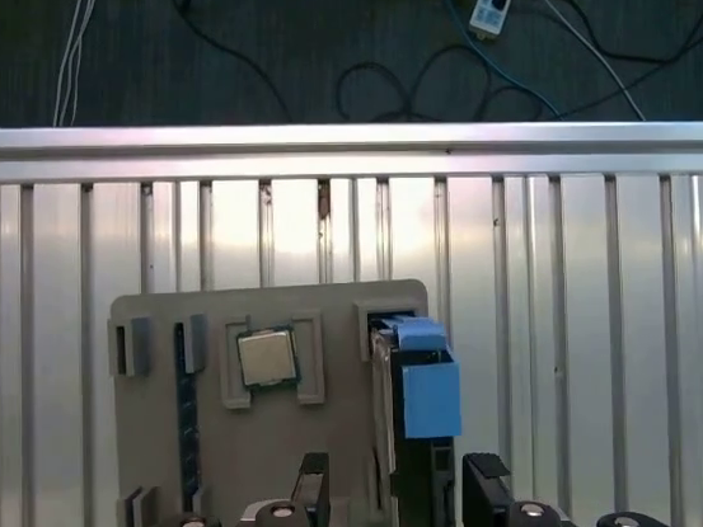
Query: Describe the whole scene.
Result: A grey holder board with computer parts slotted into it rests on a ribbed, silvery metal surface. Black gripper parts reach in from the bottom edge. Beyond the metal edge at the top, several cables lie on a dark floor.
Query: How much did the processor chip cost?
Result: The photo can't tell us that.
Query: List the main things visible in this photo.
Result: Grey holder board, processor chip, memory stick, component with blue parts, ribbed metal table, cables, gripper
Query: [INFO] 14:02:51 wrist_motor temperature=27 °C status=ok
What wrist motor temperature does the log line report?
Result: 27 °C
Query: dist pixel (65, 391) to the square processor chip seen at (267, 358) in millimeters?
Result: about 141mm
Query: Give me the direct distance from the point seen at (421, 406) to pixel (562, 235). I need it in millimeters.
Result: about 219mm
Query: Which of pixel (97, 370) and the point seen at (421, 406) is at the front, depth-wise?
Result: the point seen at (421, 406)
